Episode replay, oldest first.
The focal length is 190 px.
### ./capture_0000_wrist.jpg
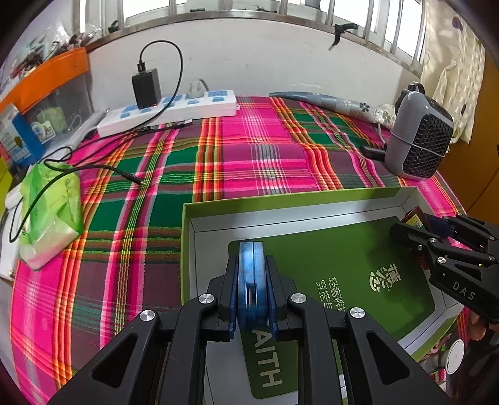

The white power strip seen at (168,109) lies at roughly 10.0 in from the camera.
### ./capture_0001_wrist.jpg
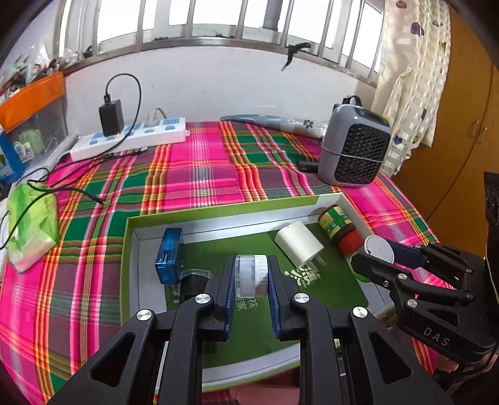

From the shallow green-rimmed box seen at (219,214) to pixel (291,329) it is 5.2 in.
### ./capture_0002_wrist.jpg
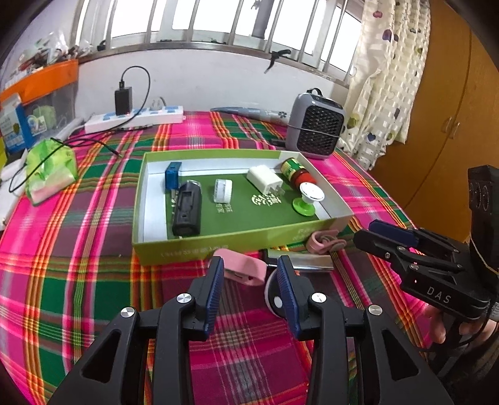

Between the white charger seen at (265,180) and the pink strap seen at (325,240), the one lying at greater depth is the white charger.
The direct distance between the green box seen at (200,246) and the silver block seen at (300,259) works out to 3.8 in.
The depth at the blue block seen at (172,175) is 7.6 in.
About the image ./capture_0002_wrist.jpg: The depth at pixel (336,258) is 8.0 in.
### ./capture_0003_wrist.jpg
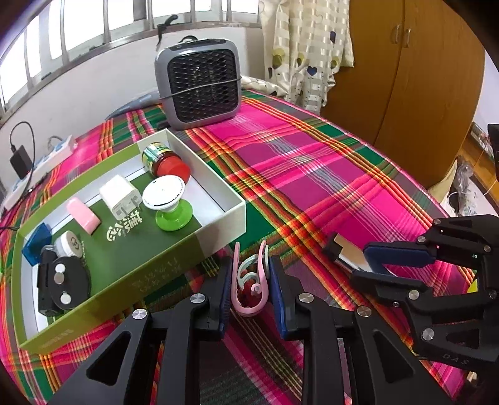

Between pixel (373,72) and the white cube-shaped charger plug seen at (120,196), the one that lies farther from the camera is pixel (373,72).
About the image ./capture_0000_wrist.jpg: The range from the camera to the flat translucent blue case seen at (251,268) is 4.0 in.
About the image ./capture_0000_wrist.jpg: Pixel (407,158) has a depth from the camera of 7.2 in.
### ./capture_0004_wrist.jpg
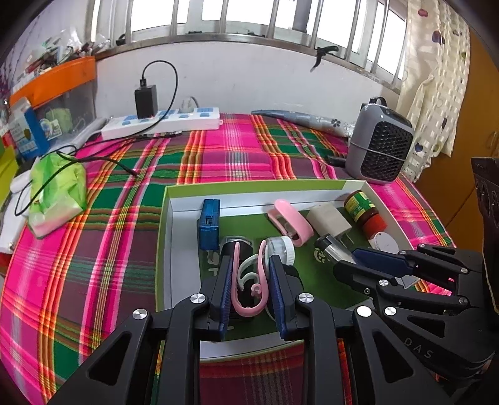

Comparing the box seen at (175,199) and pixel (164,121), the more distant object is pixel (164,121).
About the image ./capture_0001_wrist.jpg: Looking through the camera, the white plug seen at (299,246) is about 6.8 in away.
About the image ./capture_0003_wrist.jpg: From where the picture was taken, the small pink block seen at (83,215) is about 5.0 in away.
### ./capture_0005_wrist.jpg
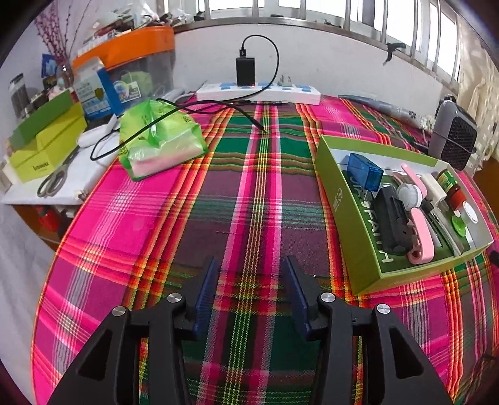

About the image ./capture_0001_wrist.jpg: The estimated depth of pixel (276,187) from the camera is 10.4 in.
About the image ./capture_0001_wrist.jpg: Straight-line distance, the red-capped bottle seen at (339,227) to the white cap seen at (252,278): 4.9 in.
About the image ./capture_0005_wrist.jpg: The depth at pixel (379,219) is 5.3 in.
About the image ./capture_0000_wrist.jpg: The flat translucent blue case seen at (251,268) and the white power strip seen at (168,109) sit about 10.9 in from each other.
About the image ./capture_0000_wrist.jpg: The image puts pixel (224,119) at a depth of 10.9 in.
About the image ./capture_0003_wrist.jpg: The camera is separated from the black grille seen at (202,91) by 8.4 in.
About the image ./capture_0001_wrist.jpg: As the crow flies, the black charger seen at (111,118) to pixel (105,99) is 1.9 in.
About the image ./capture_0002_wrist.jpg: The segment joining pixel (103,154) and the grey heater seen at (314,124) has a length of 15.3 in.
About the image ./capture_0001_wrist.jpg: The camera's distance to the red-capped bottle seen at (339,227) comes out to 7.4 in.
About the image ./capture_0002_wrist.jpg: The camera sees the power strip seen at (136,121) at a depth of 13.6 in.
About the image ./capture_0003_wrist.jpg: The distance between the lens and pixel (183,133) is 9.6 in.
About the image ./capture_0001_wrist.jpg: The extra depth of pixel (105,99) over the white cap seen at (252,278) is 5.3 in.
